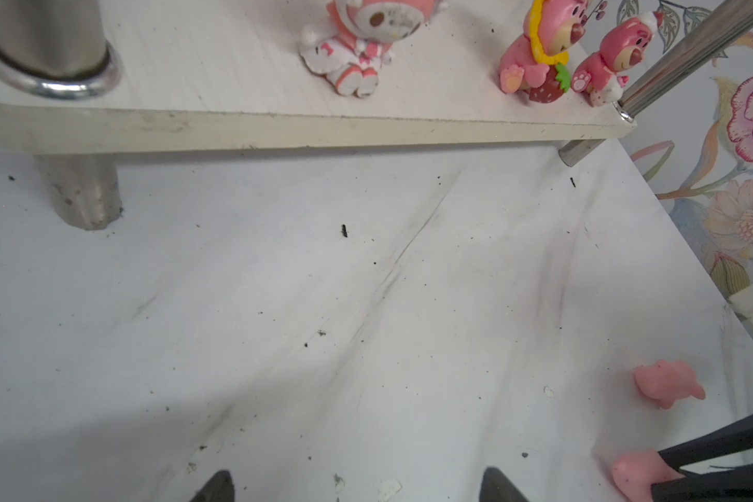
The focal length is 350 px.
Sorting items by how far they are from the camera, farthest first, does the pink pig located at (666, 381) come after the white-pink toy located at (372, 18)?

no

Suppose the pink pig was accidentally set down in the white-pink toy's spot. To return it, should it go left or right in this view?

right

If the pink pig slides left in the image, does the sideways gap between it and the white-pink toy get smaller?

yes

